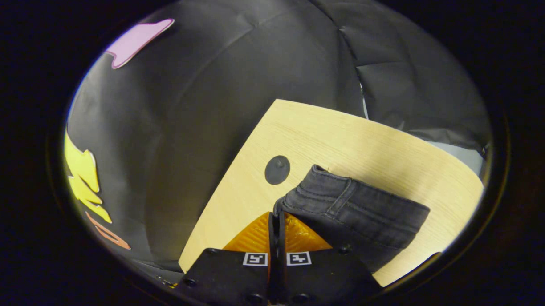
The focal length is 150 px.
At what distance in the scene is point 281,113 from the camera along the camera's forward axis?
12.27 inches

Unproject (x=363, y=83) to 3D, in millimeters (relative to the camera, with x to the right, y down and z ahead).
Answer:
(394, -349, 454)

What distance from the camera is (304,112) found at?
264 mm

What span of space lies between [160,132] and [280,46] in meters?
0.365

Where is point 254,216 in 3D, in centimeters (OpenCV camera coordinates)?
(-3.4, 13.2, 23.4)

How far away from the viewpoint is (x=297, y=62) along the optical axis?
0.304m

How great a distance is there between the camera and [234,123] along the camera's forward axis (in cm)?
33.3

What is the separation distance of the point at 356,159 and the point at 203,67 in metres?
0.340

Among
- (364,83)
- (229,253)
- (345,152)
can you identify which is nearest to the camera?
(229,253)

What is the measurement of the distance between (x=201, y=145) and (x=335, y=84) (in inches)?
17.18

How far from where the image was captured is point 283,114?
1.000 feet

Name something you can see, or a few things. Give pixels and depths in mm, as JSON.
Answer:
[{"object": "table", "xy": [368, 142], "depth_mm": 156}]

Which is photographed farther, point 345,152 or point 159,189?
point 159,189

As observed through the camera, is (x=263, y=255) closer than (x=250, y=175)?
Yes

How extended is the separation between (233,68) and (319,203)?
335 millimetres

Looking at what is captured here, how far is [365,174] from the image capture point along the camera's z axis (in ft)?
0.470

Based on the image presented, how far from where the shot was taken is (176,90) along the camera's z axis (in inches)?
8.37

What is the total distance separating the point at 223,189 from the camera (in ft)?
1.102
